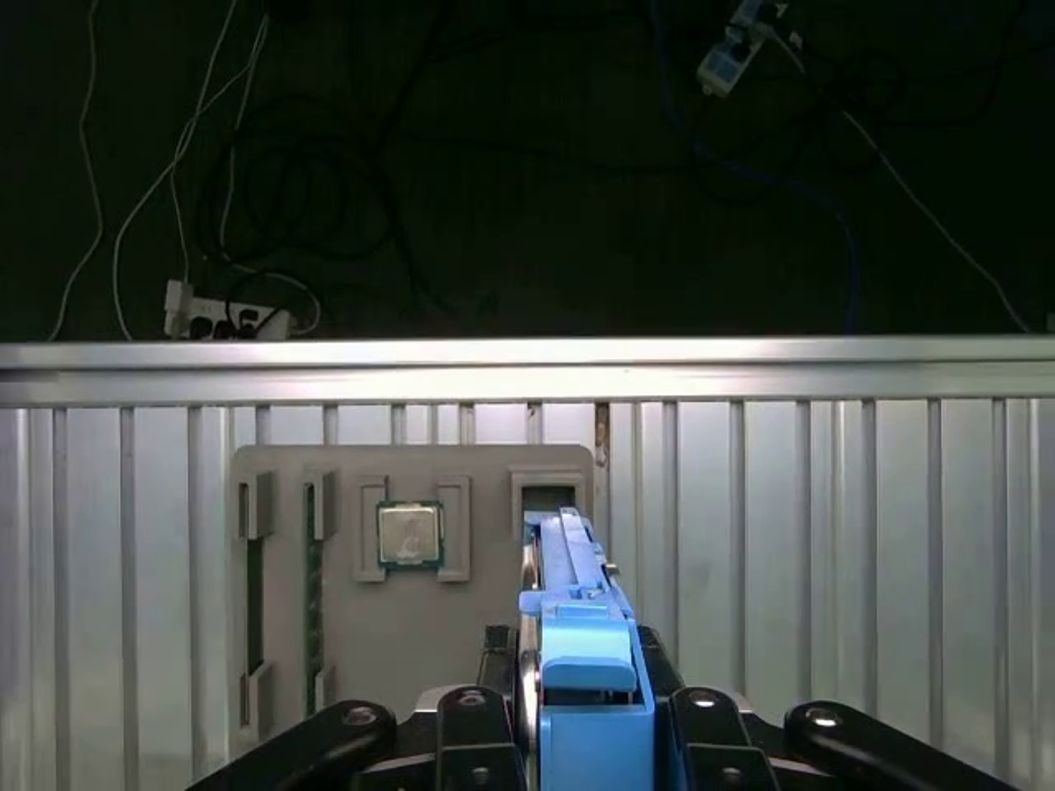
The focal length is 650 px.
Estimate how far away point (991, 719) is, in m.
0.388
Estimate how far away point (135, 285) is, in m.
1.216
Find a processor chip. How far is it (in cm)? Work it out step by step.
Pixel: (407, 526)
Edges: (409, 503), (409, 566)
Span in pixels = 566 - 503 = 63 px
Physical span ≈ 3.5 cm
Depth = focal length · physical span / span in pixels = 650 · 3.5 / 63 = 36.1 cm
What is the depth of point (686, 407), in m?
0.386
